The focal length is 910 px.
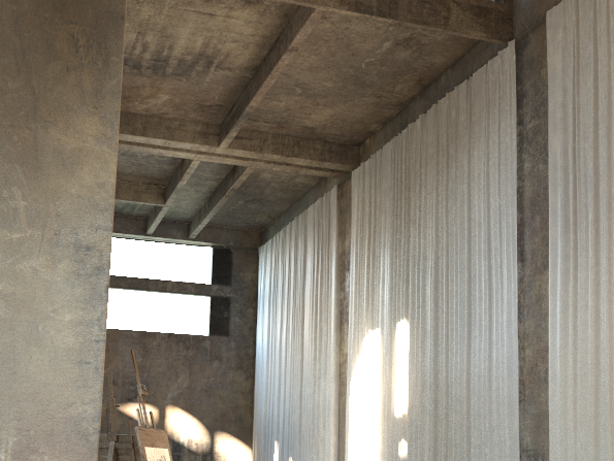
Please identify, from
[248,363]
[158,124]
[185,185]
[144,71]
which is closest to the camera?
[144,71]

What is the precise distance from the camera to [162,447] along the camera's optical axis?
6579mm

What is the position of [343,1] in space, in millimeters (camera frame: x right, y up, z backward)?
(594, 3757, -15541)

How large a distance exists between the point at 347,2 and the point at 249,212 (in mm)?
14525

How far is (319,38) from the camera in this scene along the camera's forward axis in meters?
17.8

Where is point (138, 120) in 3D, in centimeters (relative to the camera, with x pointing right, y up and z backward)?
(-394, 255, -2162)

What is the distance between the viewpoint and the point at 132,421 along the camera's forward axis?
1145 inches

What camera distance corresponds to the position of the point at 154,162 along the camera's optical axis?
24951 mm

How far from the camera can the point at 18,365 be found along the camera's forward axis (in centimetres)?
601

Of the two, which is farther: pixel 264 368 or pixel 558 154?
pixel 264 368

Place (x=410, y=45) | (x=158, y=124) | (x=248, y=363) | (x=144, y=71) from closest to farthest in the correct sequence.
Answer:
(x=410, y=45) < (x=144, y=71) < (x=158, y=124) < (x=248, y=363)

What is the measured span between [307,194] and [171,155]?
18.4ft

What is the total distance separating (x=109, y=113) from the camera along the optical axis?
664cm

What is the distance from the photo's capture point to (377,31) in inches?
686

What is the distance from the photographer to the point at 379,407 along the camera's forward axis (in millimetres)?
19695

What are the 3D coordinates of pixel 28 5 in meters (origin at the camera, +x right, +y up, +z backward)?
(-1.98, 1.58, -6.64)

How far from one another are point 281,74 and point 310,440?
394 inches

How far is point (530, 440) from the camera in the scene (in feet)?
46.6

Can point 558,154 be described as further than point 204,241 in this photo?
No

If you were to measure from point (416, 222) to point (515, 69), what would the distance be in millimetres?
4260

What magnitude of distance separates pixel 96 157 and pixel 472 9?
36.8ft

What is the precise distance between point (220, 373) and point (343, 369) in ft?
28.8

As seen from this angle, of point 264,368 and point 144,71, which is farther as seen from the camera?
point 264,368
